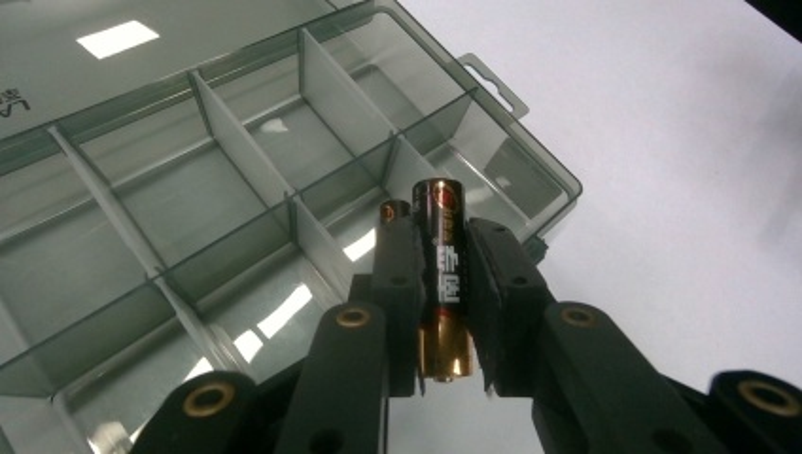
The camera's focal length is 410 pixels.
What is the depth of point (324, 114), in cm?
19.8
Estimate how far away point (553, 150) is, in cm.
23.0
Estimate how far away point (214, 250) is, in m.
0.130
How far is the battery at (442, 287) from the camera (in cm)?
10.6
